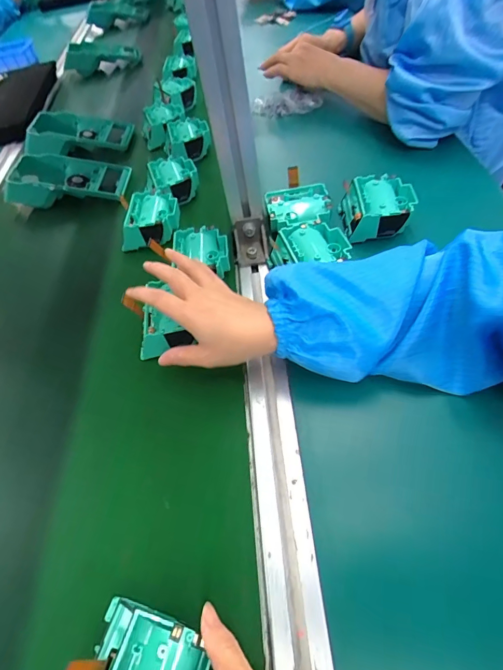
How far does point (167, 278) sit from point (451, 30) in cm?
42.8

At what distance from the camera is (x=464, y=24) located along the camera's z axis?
0.423 m

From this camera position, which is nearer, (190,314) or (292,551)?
(292,551)

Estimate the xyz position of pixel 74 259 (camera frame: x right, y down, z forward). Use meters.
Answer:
(-0.284, -0.121, 0.608)

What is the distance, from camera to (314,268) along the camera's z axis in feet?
1.066

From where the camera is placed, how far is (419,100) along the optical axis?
48.5 cm

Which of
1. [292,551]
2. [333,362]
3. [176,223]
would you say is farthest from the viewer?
[176,223]

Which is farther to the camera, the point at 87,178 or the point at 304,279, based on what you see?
the point at 87,178

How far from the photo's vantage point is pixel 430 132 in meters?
0.516

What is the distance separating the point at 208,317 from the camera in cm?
32.2

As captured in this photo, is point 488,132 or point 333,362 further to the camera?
point 488,132

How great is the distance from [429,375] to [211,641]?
25.0 cm

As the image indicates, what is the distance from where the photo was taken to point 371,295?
31.2 centimetres

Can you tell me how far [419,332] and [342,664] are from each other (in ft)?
1.134

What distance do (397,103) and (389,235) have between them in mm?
202

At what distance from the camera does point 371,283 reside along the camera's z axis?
1.038ft

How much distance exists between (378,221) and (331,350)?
19.4 centimetres

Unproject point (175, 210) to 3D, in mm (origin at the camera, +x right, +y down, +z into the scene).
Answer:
(-100, -164, 498)

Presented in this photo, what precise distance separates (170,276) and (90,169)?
40.7cm

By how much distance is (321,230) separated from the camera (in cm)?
42.5

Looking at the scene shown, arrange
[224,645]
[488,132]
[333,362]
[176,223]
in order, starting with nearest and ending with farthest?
[224,645] → [333,362] → [176,223] → [488,132]

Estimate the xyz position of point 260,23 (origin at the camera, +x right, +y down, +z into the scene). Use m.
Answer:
(0.022, -0.821, 0.995)

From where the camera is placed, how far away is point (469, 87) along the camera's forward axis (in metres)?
0.466
